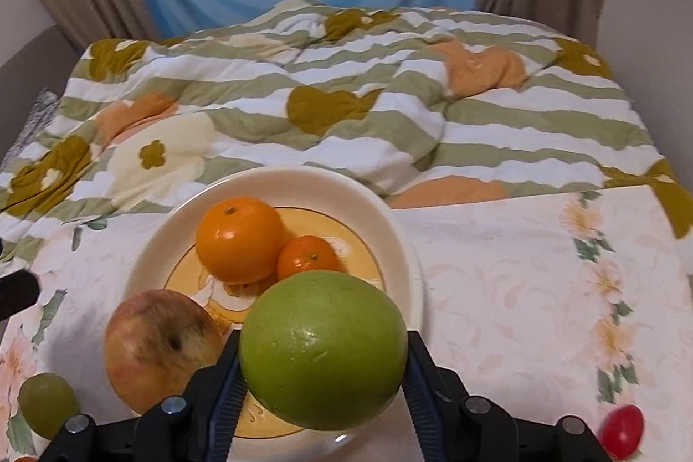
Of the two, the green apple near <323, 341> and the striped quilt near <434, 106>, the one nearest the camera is the green apple.
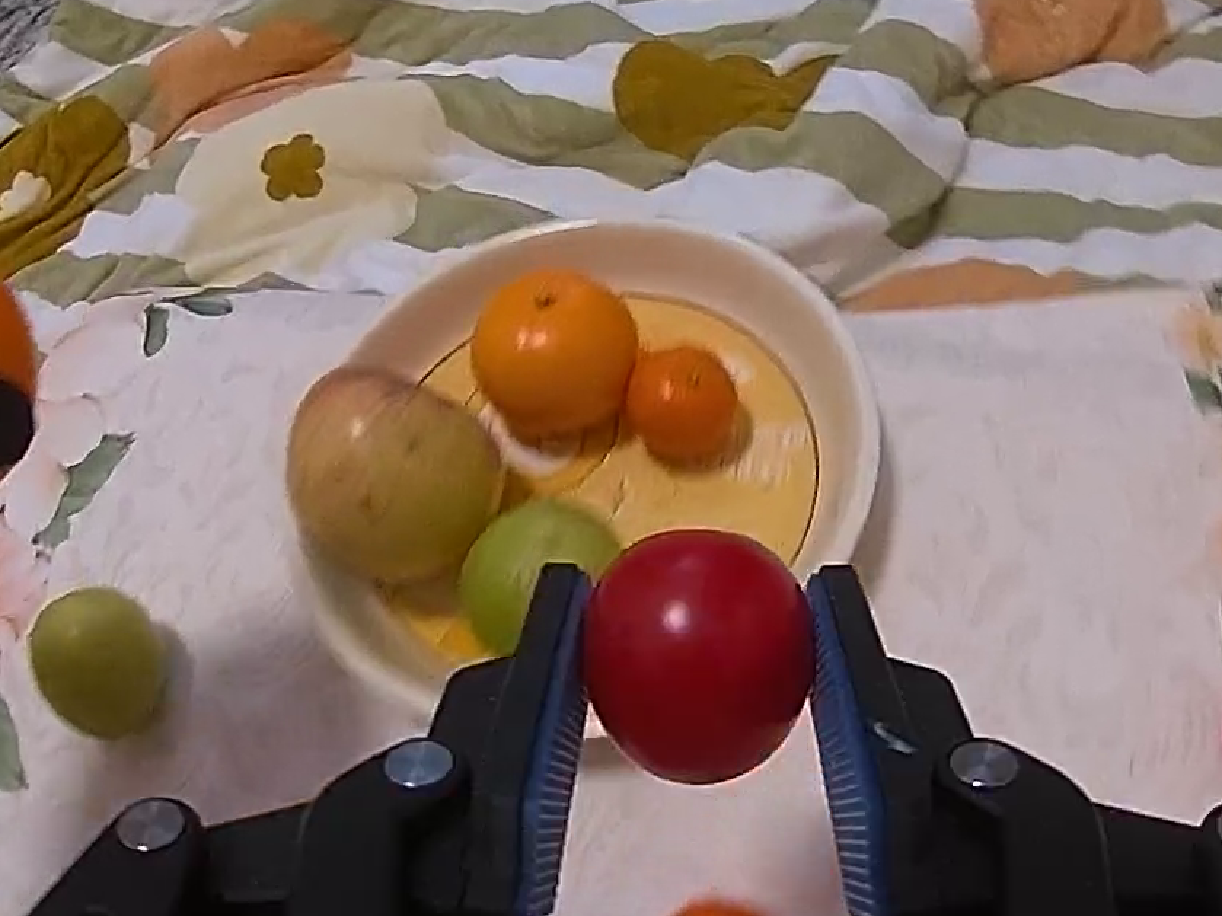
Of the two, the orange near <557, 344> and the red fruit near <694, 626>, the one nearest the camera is the red fruit.
